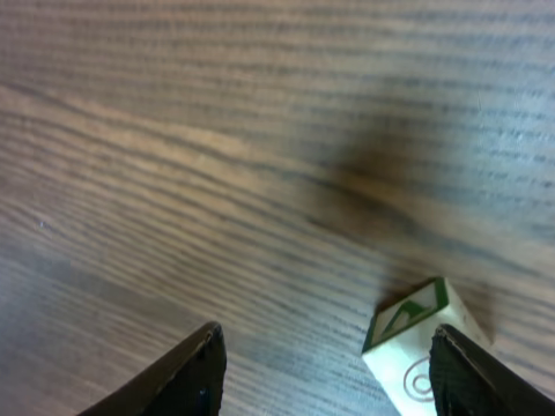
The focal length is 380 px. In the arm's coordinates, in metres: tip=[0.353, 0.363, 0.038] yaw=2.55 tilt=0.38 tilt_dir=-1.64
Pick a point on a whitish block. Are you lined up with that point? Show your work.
Whitish block: at (397, 346)
Where the gripper would land: (350, 290)
Error right in the picture ≈ 0.017 m
Error up in the picture ≈ -0.008 m
Picture right, in the arm's axes = (cos(yaw), sin(yaw)) = (cos(2.55), sin(2.55)) = (-0.830, 0.558)
Picture up, in the arm's axes = (-sin(yaw), cos(yaw)) = (-0.558, -0.830)
Move = error right × picture right + error up × picture up = 0.017 × (-0.830, 0.558) + (-0.008) × (-0.558, -0.830) = (-0.010, 0.016) m
Target = tip + move = (0.353, 0.363) + (-0.010, 0.016) = (0.343, 0.379) m
Length of the move = √((-0.010)² + 0.016²) = 0.019 m
Lined up (within 0.02 m)? 0.019 < 0.02, so yes
